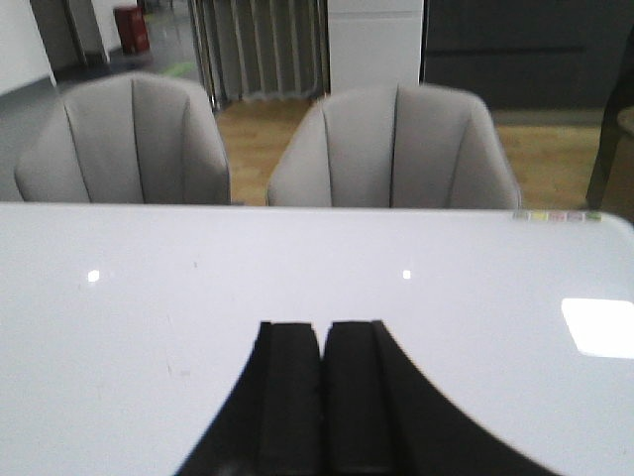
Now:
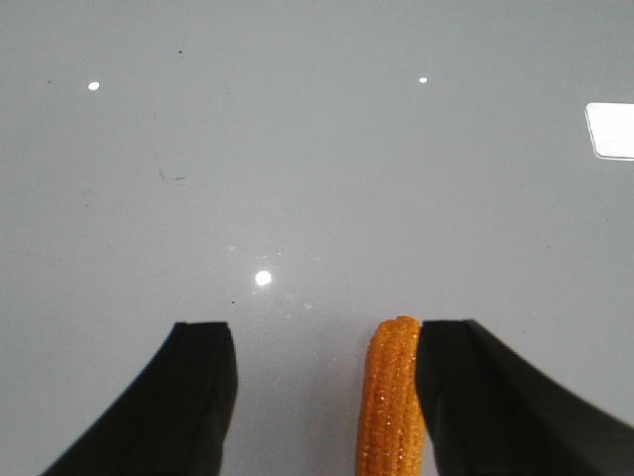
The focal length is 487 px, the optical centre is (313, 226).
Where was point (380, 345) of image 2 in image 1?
out of view
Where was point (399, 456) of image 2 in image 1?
out of view
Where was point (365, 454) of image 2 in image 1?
out of view
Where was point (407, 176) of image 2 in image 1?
hidden
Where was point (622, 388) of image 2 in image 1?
out of view
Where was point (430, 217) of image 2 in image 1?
hidden
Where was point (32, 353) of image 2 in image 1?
out of view
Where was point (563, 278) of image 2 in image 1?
out of view
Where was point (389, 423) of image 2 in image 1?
out of view
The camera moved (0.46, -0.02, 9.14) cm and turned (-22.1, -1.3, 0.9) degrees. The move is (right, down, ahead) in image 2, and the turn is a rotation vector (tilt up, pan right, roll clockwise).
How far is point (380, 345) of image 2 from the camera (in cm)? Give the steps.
In image 1: out of view, so can't triangulate
Depth by eye ~ 33.5 cm
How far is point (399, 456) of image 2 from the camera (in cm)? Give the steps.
In image 1: out of view, so can't triangulate
Depth by eye ~ 28.4 cm
